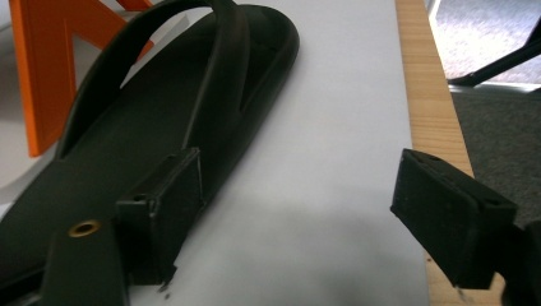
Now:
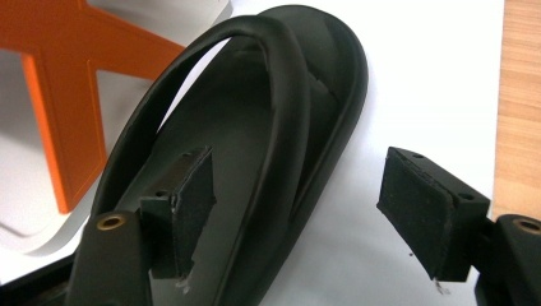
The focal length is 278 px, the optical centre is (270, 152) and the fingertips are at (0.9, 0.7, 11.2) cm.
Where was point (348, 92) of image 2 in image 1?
[282, 45]
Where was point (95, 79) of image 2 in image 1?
[70, 39]
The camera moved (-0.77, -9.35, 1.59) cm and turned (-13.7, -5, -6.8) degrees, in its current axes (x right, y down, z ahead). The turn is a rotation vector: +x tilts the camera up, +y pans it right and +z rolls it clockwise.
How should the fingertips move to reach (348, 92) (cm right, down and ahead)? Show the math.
Match in image 1: (282, 45)
Lens distortion: small
Without the rotation = (282, 45) rotated by (13.7, 5, 6.8) degrees = (329, -38)
Parallax in y = -38 − 92 = -130 px
Pixels from centre = -38 − 152 = -190 px
Depth = (focal length × move down − pixels from centre × move ahead) / parallax = (278 × (-9.35) − (-190) × 1.59) / (-130) = (-2599.3 − (-302.1)) / (-130) = -2297.2 / (-130) = 17.7 cm
Right of the camera = (x − centre x) × depth / focal length = (348 − 270) × 17.7 / 278 = 5.0 cm
Down from the camera = (y − centre y) × depth / focal length = (92 − 152) × 17.7 / 278 = -3.8 cm
Offset = (right, down, depth) − fingertips = (5.0, -3.8, 17.7) − (0.9, 0.7, 11.2) = (4.1, -4.5, 6.5) cm
Between the fingers? no
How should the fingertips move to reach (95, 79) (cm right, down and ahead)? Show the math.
Match in image 1: (70, 39)
Lens distortion: small
Without the rotation = (70, 39) rotated by (13.7, 5, 6.8) degrees = (99, -64)
Parallax in y = -64 − 79 = -143 px
Pixels from centre = -64 − 152 = -216 px
Depth = (focal length × move down − pixels from centre × move ahead) / parallax = (278 × (-9.35) − (-216) × 1.59) / (-143) = (-2599.3 − (-343.44)) / (-143) = -2255.86 / (-143) = 15.8 cm
Right of the camera = (x − centre x) × depth / focal length = (95 − 270) × 15.8 / 278 = -9.9 cm
Down from the camera = (y − centre y) × depth / focal length = (79 − 152) × 15.8 / 278 = -4.1 cm
Offset = (right, down, depth) − fingertips = (-9.9, -4.1, 15.8) − (0.9, 0.7, 11.2) = (-10.8, -4.8, 4.6) cm
Between the fingers? no
